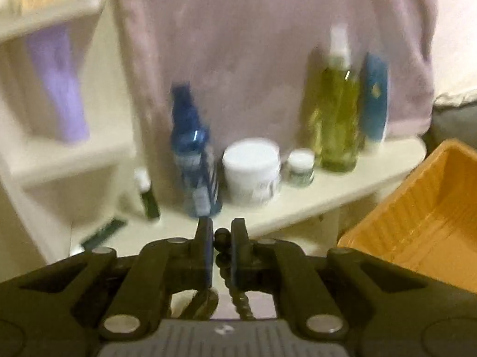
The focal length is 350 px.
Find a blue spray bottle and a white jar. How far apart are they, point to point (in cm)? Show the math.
Blue spray bottle: at (190, 137), depth ~ 33.2 cm
White jar: at (251, 164), depth ~ 36.0 cm
Offset across the image ~ 6.7 cm
Depth offset = 36.0 - 33.2 = 2.8 cm
Straight-line distance = sqrt(offset across the image**2 + depth offset**2) = sqrt(6.7**2 + 2.8**2) = 7.3 cm
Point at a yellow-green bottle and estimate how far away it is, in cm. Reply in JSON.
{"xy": [336, 143], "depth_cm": 39.0}
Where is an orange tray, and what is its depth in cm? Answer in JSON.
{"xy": [467, 224], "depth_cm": 35.5}
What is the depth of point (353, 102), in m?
0.37
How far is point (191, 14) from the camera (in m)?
0.32
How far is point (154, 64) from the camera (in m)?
0.33
